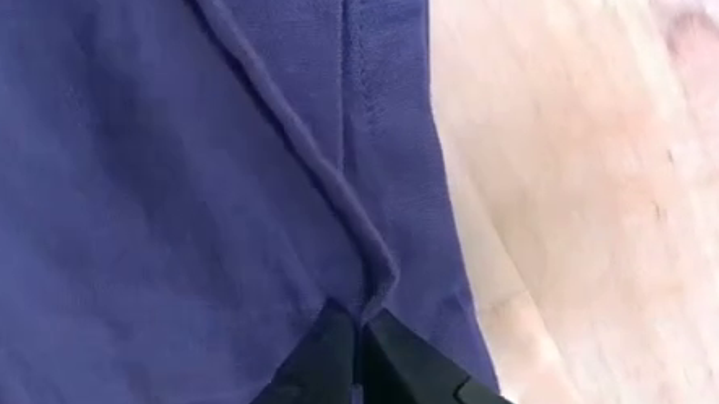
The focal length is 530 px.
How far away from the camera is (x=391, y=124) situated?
0.364 feet

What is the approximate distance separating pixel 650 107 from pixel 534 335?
0.05 m

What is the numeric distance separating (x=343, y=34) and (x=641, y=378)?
103 mm

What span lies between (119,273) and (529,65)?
0.316 ft

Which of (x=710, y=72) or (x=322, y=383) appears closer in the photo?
(x=322, y=383)

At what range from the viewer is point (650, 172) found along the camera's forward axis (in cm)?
11.8

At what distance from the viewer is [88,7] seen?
101mm

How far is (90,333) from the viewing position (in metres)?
0.11

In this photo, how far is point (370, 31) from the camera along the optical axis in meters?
0.11

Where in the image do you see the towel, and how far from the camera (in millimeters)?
(83,153), 105 millimeters

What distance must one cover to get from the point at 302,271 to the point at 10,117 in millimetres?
68

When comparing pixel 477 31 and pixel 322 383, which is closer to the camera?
pixel 322 383

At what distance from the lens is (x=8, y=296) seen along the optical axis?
0.11m

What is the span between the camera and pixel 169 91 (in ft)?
0.34

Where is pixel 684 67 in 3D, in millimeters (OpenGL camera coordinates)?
(66, 27, -115)

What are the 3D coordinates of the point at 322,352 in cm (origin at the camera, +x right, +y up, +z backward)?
(-0.6, -2.3, -8.0)

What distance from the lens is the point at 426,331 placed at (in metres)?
0.12

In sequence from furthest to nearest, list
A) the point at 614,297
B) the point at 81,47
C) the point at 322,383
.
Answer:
the point at 614,297 > the point at 81,47 > the point at 322,383
